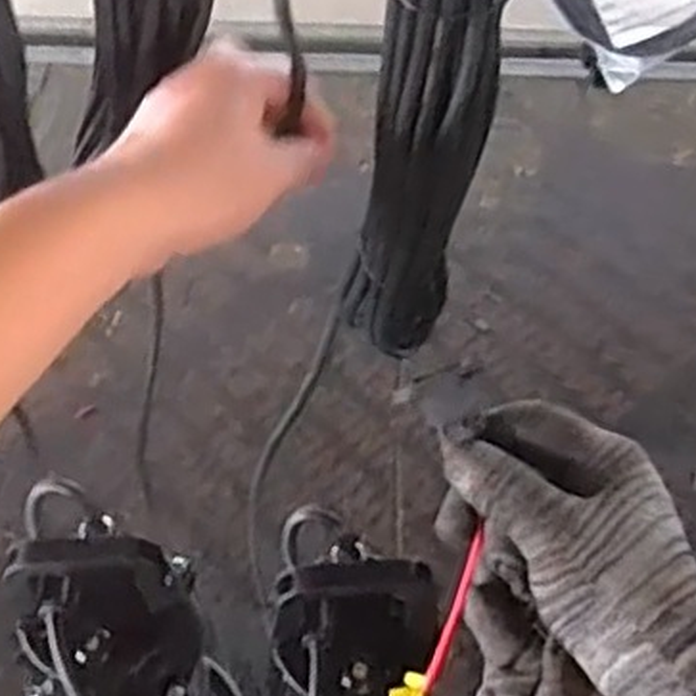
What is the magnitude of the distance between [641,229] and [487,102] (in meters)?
0.687

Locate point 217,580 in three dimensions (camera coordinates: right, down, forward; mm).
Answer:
(-104, 182, 881)

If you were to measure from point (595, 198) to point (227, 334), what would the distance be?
432 millimetres

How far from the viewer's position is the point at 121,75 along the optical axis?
0.515 meters

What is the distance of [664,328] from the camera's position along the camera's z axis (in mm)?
1076

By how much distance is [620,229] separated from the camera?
1.131m

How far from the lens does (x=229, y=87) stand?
0.472m

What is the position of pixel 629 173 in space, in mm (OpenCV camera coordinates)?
(308, -192, 1190)

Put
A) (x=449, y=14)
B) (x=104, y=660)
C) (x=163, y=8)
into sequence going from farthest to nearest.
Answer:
(x=104, y=660)
(x=163, y=8)
(x=449, y=14)

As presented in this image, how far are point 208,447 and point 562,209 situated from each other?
0.473 m

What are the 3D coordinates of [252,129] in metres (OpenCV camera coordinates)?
(-0.044, -0.099, 0.485)

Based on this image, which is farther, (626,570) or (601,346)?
(601,346)

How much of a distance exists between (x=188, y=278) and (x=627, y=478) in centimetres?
66.9

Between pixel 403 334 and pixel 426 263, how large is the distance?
2.63 inches

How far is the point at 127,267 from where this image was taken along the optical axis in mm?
436

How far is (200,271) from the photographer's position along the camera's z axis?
107.4 centimetres

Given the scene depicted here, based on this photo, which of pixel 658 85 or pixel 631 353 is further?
pixel 658 85

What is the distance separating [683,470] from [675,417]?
51 millimetres

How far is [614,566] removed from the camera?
44.8 cm

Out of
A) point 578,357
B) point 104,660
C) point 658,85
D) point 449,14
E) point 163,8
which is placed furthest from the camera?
point 658,85

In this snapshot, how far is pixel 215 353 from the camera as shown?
1018mm

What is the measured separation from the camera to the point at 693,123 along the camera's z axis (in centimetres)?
129.9

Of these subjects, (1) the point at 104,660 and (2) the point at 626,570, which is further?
(1) the point at 104,660
